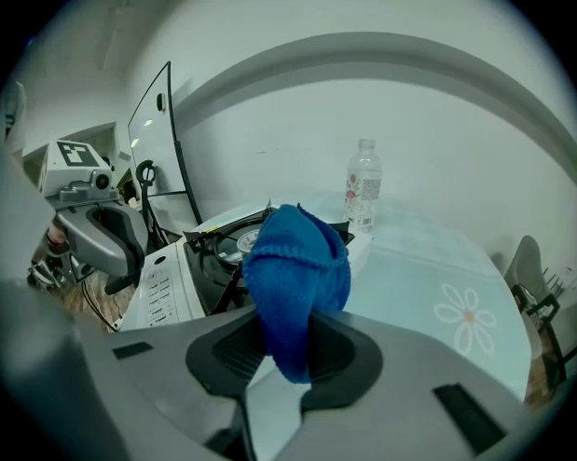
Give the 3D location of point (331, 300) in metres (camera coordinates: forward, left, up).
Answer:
(0.098, -0.033, -0.053)

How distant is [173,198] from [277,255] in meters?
2.041

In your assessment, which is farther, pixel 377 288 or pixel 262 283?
pixel 377 288

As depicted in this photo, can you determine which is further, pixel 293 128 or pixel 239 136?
pixel 239 136

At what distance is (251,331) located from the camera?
2.77 inches

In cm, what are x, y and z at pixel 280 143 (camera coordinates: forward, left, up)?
(72.3, 4.7, 48.9)

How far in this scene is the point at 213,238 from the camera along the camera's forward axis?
218mm

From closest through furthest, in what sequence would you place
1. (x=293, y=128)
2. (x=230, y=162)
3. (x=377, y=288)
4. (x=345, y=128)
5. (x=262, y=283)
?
(x=262, y=283) → (x=377, y=288) → (x=345, y=128) → (x=293, y=128) → (x=230, y=162)

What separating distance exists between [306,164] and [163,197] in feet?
6.764

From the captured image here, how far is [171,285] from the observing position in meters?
0.136

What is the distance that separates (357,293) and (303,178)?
0.695 meters

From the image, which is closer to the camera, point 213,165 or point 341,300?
point 341,300

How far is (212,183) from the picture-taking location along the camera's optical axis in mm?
1076

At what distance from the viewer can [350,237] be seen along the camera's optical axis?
7.85 inches

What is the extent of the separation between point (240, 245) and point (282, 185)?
70.4 centimetres

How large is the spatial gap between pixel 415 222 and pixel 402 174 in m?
0.300

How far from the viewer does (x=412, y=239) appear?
309 millimetres

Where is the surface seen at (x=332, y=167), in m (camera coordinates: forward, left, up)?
(0.677, -0.226, 0.329)

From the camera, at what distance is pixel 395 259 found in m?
0.261

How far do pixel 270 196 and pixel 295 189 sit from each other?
18.3 centimetres

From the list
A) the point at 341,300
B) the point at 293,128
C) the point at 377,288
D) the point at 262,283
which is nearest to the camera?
the point at 262,283

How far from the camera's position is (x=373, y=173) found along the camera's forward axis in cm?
27.7

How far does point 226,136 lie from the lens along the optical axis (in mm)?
821
